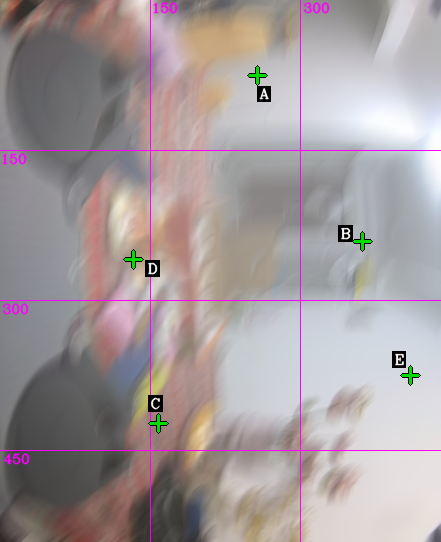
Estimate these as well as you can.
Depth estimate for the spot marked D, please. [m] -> Around 0.385 meters.
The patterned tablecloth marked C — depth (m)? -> Somewhere near 0.469 meters.
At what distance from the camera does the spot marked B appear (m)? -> 4.291 meters or so.
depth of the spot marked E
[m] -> Maybe 1.094 meters.
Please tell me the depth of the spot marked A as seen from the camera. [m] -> Its depth is about 2.380 meters.
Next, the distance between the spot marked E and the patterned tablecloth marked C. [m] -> ~1.485 meters
